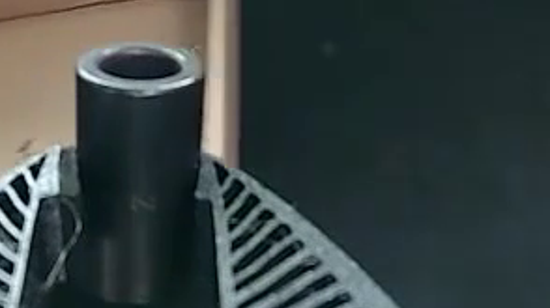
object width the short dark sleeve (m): 0.018
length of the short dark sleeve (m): 0.040
